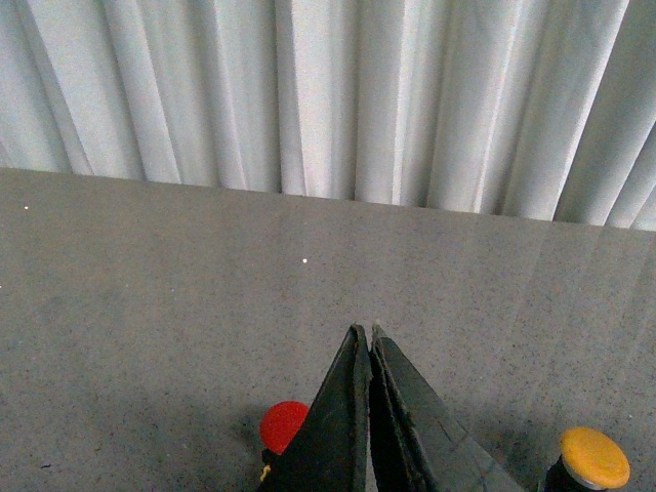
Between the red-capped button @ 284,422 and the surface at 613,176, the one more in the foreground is the red-capped button @ 284,422.
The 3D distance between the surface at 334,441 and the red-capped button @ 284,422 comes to 22.5 cm.
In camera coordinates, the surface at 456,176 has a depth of 66.1 cm.
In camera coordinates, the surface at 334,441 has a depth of 6.3 cm.
